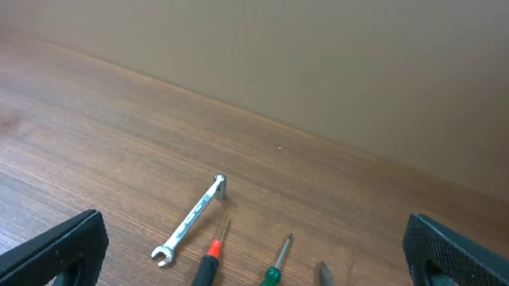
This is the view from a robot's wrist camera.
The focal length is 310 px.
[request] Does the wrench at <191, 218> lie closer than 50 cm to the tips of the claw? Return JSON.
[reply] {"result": true}
